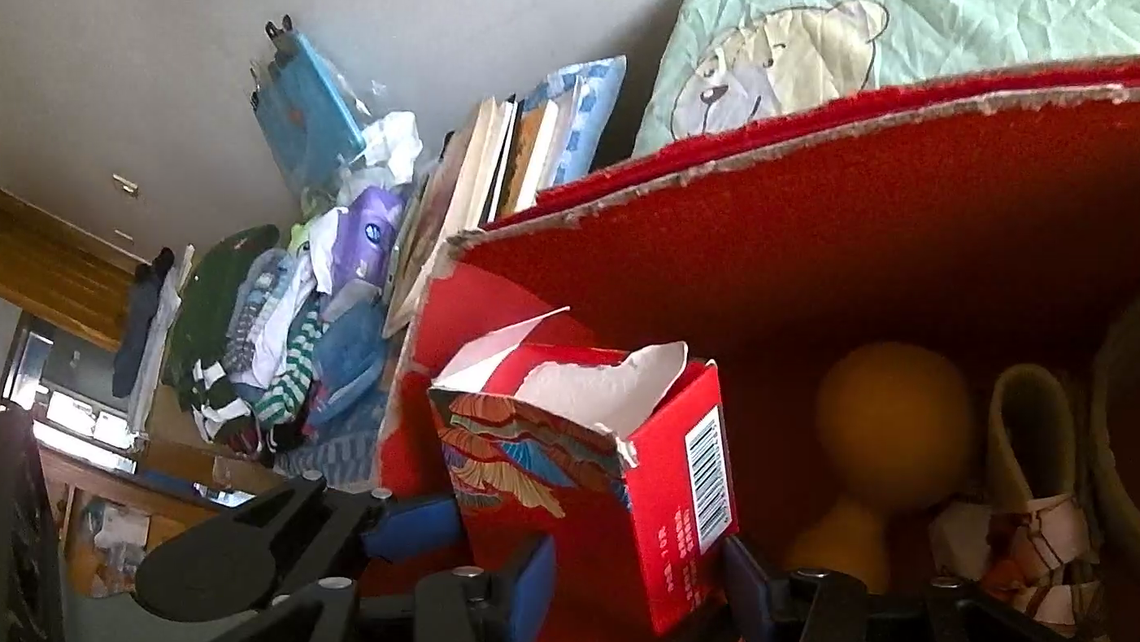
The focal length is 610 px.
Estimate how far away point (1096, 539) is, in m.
0.127
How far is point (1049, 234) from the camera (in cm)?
12.5
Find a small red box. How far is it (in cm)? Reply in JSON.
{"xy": [633, 508], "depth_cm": 11.8}
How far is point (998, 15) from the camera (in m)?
0.240
